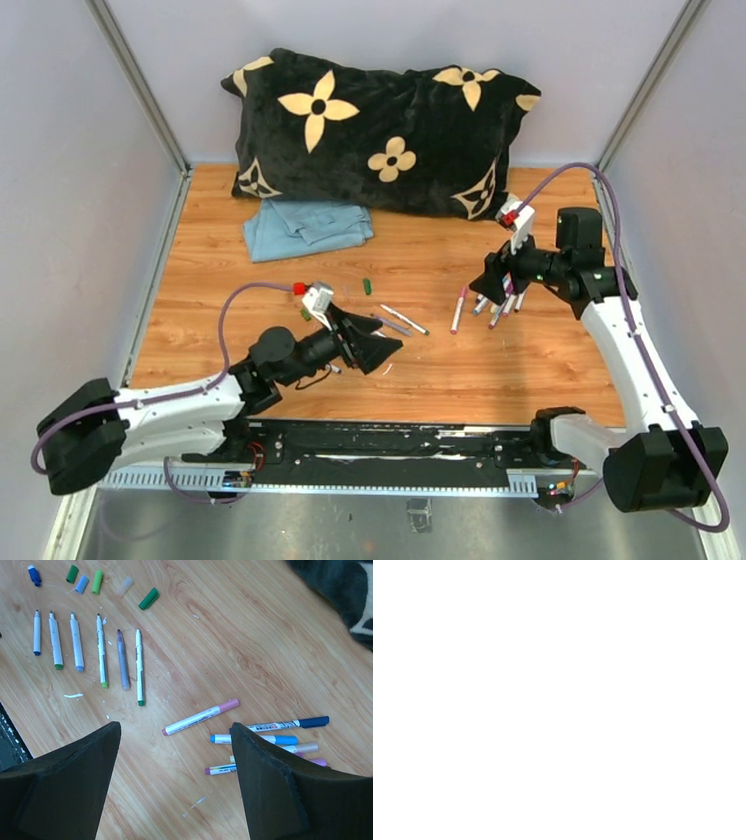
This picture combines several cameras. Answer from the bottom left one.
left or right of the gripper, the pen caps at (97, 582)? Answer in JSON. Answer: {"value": "left"}
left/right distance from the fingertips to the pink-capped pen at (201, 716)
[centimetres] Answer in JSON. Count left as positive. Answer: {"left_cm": -3.1}
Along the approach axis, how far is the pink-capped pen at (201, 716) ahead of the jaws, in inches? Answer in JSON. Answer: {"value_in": 4.6}
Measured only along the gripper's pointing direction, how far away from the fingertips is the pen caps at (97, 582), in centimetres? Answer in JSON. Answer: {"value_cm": 33.2}
